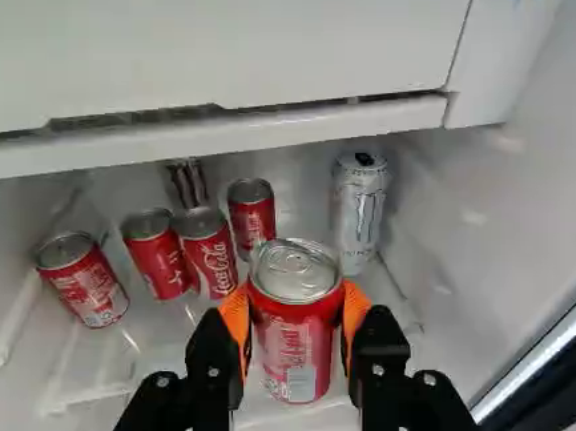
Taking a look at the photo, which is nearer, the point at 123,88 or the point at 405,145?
the point at 123,88

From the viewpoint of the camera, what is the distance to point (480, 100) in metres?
0.19

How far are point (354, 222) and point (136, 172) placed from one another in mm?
313

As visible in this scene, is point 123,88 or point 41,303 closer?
point 123,88

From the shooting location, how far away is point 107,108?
15.2cm

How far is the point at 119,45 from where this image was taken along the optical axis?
0.447 ft

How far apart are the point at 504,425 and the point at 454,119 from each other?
24.5 centimetres

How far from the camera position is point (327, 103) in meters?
0.19

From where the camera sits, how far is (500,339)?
0.759 ft

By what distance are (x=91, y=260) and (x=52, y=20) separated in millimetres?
247

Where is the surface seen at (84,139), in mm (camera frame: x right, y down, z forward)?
(-103, -38, 166)

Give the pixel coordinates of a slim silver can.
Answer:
[361, 208]

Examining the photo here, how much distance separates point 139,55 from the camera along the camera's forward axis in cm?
14.0

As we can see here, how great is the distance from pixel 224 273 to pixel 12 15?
0.28 meters

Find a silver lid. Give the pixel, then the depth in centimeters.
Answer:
(297,270), 17.3 centimeters

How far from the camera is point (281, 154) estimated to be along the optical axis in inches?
19.54

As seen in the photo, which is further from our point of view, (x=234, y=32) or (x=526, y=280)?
(x=526, y=280)

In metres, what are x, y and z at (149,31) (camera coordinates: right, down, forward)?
(-0.055, -0.074, 0.135)

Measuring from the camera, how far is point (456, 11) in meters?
0.16
